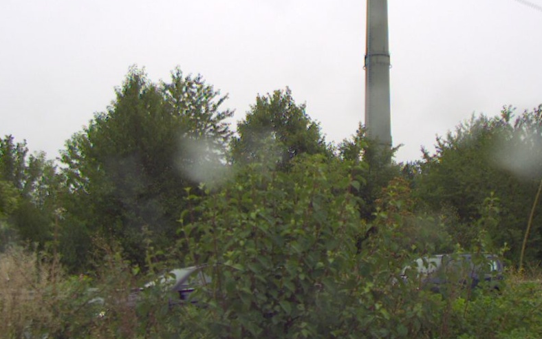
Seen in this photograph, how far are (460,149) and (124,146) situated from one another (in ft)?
86.0

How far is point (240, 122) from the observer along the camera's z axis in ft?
133

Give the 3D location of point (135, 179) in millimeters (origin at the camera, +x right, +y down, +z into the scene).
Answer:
(-5135, 383, 25416)

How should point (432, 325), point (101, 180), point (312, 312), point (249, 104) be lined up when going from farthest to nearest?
point (249, 104), point (101, 180), point (432, 325), point (312, 312)

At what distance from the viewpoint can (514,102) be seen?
38.3m

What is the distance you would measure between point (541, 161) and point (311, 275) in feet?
120

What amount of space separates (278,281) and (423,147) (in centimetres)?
4190

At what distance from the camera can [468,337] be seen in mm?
3587

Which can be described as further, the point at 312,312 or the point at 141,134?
the point at 141,134

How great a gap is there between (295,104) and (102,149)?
1673 centimetres

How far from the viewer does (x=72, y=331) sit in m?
3.93

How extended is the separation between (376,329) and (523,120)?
37886 millimetres

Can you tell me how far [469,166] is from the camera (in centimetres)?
3755

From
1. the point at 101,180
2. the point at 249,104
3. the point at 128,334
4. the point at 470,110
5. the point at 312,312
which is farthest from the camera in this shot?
the point at 470,110

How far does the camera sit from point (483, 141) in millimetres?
39839

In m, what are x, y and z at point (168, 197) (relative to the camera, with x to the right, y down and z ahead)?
(-3.94, 1.01, 25.80)

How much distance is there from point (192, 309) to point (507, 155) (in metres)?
36.3

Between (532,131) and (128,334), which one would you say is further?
(532,131)

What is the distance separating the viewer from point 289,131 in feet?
125

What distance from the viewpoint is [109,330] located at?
172 inches

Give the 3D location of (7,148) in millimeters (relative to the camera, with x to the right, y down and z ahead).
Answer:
(-10985, -826, 27814)

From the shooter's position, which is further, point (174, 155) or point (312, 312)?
point (174, 155)

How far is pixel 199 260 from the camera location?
10.0 ft
